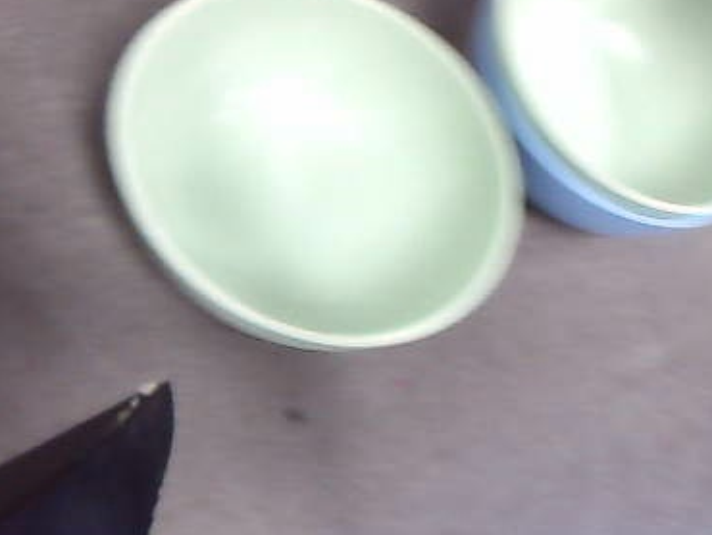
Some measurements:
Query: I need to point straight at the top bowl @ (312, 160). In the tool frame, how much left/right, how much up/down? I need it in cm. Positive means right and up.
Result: [-6.4, -2.4]
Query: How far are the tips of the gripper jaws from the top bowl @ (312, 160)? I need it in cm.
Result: 24.2
